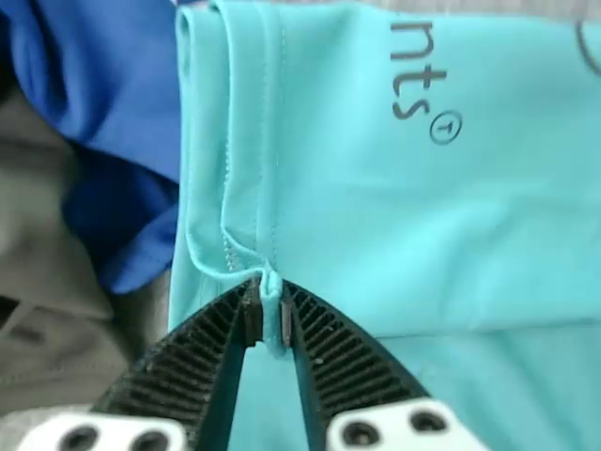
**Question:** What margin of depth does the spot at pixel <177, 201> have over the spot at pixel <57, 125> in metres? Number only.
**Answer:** 0.025

